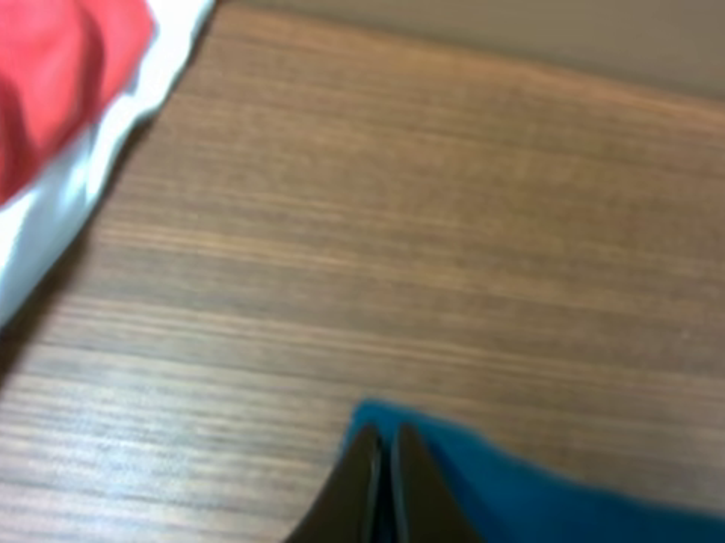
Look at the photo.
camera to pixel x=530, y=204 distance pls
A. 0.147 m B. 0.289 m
A
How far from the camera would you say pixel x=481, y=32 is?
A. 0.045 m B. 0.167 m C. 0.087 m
B
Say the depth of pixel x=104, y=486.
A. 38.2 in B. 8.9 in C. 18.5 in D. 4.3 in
D
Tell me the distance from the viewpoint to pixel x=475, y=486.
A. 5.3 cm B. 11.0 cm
B
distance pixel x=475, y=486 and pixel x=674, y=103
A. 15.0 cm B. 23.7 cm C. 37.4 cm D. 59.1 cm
A
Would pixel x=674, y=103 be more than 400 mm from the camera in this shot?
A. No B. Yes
A
